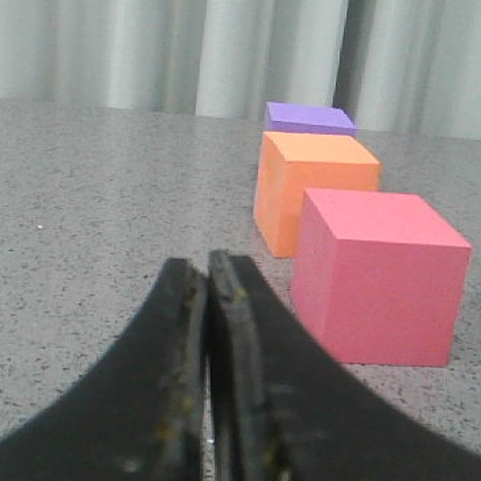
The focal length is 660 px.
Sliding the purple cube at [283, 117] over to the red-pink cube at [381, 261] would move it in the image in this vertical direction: down.
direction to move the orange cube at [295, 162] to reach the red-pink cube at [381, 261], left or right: right
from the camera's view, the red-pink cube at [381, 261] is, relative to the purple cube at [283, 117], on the right.
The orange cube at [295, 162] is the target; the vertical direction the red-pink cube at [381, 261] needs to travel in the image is up.
